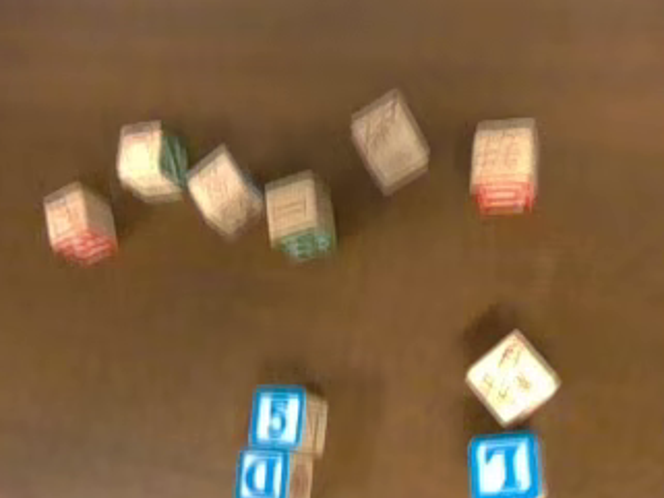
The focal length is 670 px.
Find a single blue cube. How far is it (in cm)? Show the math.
Location: (505, 470)
Edges: (470, 472), (540, 466)
Span in pixels = √((540 − 470)² + (472 − 466)²) = 70 px
Actual span ≈ 3.2 cm
Depth = focal length × actual span / span in pixels = 670 × 3.2 / 70 = 30.6 cm
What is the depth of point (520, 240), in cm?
37.1
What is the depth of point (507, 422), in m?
0.35
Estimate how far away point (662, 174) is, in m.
0.36
